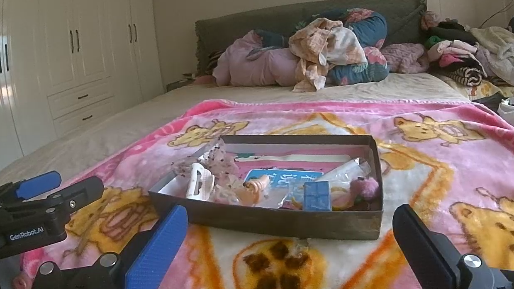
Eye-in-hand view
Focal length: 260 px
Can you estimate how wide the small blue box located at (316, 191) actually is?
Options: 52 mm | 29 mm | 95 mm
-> 29 mm
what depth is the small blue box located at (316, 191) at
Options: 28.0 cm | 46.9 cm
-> 28.0 cm
